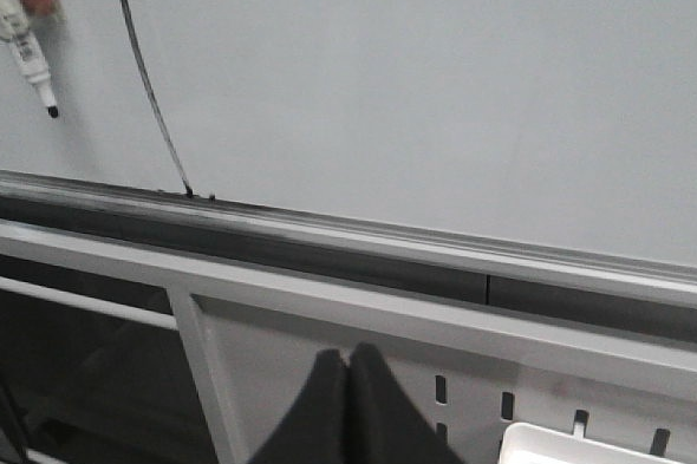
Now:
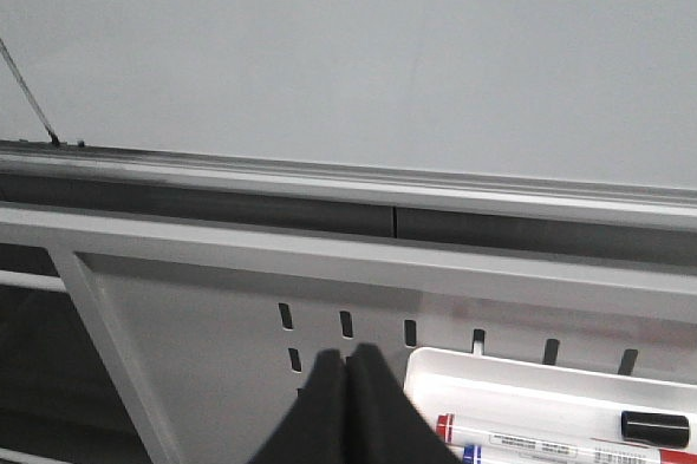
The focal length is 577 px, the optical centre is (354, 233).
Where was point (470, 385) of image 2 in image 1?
out of view
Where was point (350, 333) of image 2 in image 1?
[443, 399]
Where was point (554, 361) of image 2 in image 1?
[663, 453]
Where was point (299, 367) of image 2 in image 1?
hidden
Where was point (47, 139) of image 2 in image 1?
[183, 191]
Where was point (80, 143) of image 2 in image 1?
[211, 196]
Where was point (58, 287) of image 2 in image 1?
[169, 325]
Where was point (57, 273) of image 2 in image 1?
[171, 311]
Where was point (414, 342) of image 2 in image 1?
[510, 416]
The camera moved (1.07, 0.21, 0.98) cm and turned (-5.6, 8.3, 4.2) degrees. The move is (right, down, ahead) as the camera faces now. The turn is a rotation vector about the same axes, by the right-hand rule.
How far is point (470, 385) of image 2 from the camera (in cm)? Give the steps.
Same point in image 1: out of view, so can't triangulate
Estimated depth ≈ 35.2 cm
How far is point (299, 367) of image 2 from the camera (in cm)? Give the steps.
Same point in image 1: hidden, so can't triangulate
Estimated depth ≈ 40.3 cm
